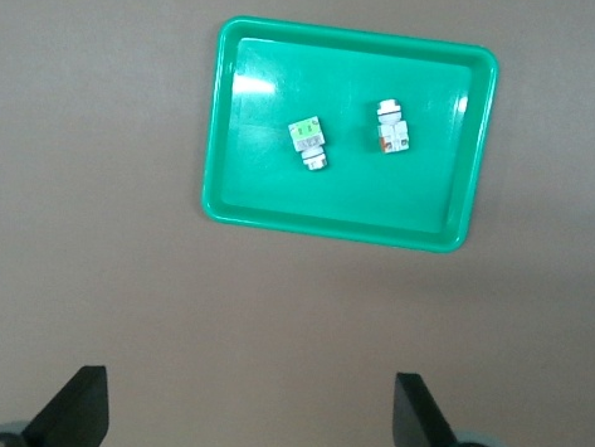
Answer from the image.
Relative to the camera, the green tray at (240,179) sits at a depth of 636 mm.
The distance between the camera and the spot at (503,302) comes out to 663 mm.
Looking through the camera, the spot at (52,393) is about 696 mm away.
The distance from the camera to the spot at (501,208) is 639 mm.
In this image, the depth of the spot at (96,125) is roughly 622 mm.
